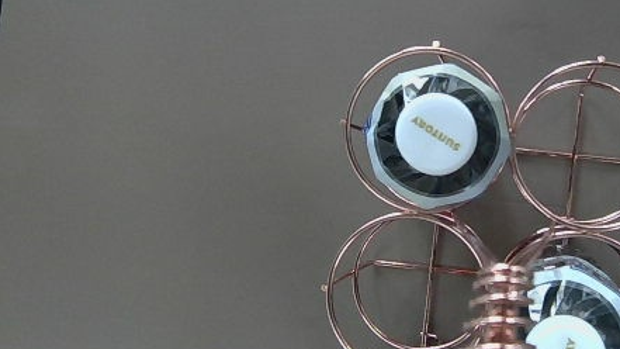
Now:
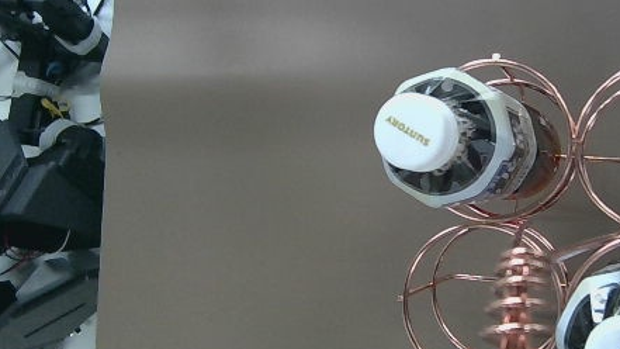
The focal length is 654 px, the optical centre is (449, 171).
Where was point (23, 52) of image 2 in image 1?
out of view
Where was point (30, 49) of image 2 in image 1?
out of view
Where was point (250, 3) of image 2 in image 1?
out of view
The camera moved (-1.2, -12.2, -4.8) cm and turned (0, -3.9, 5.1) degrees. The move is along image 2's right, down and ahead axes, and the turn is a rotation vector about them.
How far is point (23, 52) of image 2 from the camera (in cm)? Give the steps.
Match in image 1: out of view, so can't triangulate
Depth by eye ≈ 63.4 cm
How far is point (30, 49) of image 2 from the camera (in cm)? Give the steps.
Match in image 1: out of view, so can't triangulate
Depth by eye ≈ 64.1 cm
